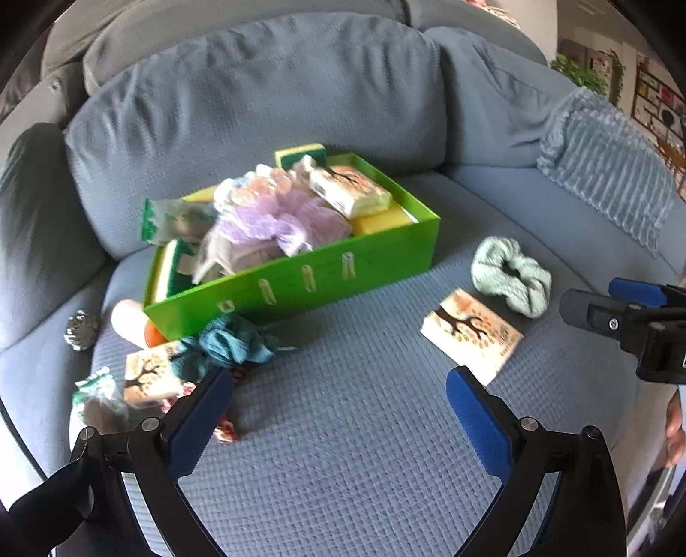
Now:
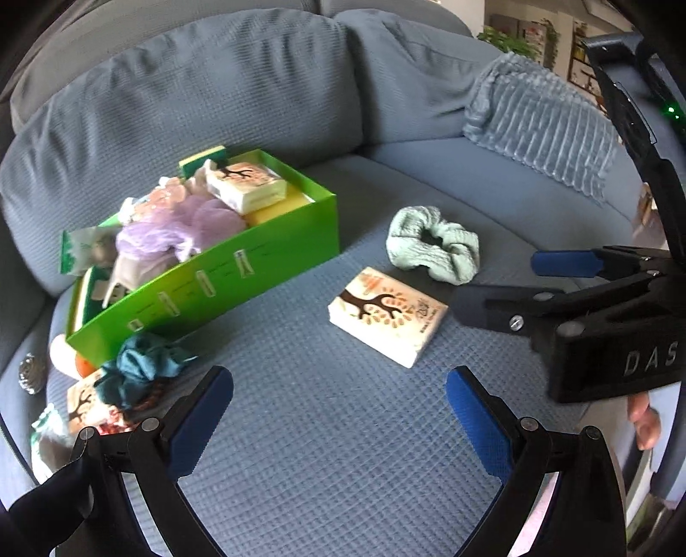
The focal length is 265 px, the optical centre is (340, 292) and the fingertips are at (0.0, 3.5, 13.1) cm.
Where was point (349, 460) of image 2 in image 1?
[423, 460]
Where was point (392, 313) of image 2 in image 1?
[479, 334]
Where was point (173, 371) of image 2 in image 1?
[264, 358]
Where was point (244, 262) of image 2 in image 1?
[349, 265]
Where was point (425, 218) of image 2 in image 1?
[507, 250]
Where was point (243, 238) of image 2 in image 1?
[354, 243]
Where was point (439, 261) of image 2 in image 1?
[518, 293]
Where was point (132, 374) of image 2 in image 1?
[218, 354]
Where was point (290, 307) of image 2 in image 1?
[383, 314]
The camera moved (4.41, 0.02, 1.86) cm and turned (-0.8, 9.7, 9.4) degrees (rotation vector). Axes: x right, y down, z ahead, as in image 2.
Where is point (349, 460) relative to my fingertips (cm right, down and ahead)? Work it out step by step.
Match in image 1: (423, 460)
Lens distortion: too large to triangulate
Depth ≈ 14.3 cm
Right of the camera ≈ 0.6 cm
Down from the camera ≈ 10.6 cm
From the fingertips = (right, down, depth) − fingertips = (0.6, 10.6, 14.3) − (0.0, 3.5, 13.1) = (0.6, 7.1, 1.2) cm
If I closed now, would that point be between the fingertips? no
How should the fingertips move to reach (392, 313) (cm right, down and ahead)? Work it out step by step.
Match in image 1: (479, 334)
Lens distortion: too large to triangulate
Depth ≈ 18.4 cm
Right of the camera = (x − centre x) × depth / focal length = (392 − 340) × 18.4 / 265 = 3.6 cm
Down from the camera = (y − centre y) × depth / focal length = (313 − 292) × 18.4 / 265 = 1.5 cm
From the fingertips = (right, down, depth) − fingertips = (3.6, 1.5, 18.4) − (0.0, 3.5, 13.1) = (3.6, -2.0, 5.3) cm
If I closed now, would that point be between the fingertips? no
